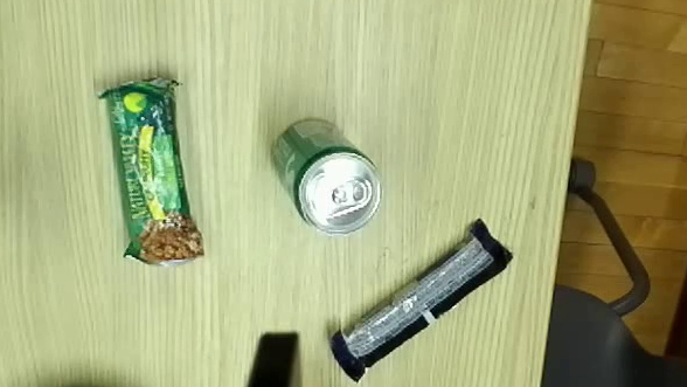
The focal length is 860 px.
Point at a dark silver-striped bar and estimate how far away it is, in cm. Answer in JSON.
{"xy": [423, 301], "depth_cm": 67.9}
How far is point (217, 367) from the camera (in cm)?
67.4
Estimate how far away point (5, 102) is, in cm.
56.7
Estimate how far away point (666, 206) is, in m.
1.44
